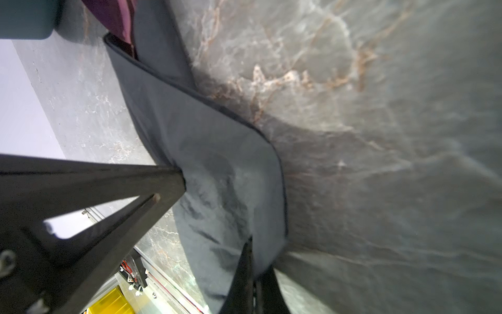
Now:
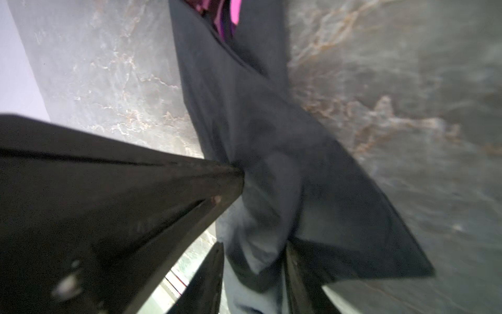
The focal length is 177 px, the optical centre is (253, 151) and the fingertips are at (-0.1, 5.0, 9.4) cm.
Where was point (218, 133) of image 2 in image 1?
[156, 141]
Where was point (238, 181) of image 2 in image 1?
[175, 179]
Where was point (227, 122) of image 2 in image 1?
[159, 128]
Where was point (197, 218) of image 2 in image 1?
[139, 216]
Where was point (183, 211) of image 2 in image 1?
[129, 213]
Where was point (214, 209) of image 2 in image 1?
[155, 206]
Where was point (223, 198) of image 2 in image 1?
[162, 195]
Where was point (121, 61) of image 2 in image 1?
[101, 102]
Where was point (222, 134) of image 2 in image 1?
[158, 141]
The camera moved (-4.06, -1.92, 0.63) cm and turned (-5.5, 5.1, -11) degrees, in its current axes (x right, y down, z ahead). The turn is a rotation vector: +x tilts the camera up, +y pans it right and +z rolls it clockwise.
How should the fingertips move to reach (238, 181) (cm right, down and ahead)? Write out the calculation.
Match in image 1: (175, 179)
Lens distortion: small
Corrected for the turn = (175, 179) rotated by (5.5, -5.1, 11) degrees = (154, 145)
Shift in x = 154 - 238 = -84 px
Pixels from centre = 154 - 253 = -99 px
Depth = (focal length × move right - pixels from centre × move ahead) / shift = (177 × (-4.06) - (-99) × 0.63) / (-84) = (-718.62 - (-62.37)) / (-84) = -656.25 / (-84) = 7.8 cm
Right of the camera = (x - centre x) × depth / focal length = (238 - 253) × 7.8 / 177 = -0.7 cm
Down from the camera = (y - centre y) × depth / focal length = (181 - 151) × 7.8 / 177 = 1.3 cm
Offset = (right, down, depth) - fingertips = (-0.7, 1.3, 7.8) - (-0.1, 5.0, 9.4) = (-0.6, -3.7, -1.6) cm
Between the fingers? no
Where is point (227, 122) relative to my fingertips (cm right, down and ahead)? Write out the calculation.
Match in image 1: (159, 128)
Lens distortion: small
Corrected for the turn = (159, 128) rotated by (5.5, -5.1, 11) degrees = (144, 88)
Shift in x = 144 - 227 = -83 px
Pixels from centre = 144 - 253 = -109 px
Depth = (focal length × move right - pixels from centre × move ahead) / shift = (177 × (-4.06) - (-109) × 0.63) / (-83) = (-718.62 - (-68.67)) / (-83) = -649.95 / (-83) = 7.8 cm
Right of the camera = (x - centre x) × depth / focal length = (227 - 253) × 7.8 / 177 = -1.1 cm
Down from the camera = (y - centre y) × depth / focal length = (122 - 151) × 7.8 / 177 = -1.3 cm
Offset = (right, down, depth) - fingertips = (-1.1, -1.3, 7.8) - (-0.1, 5.0, 9.4) = (-1.0, -6.3, -1.6) cm
Between the fingers? no
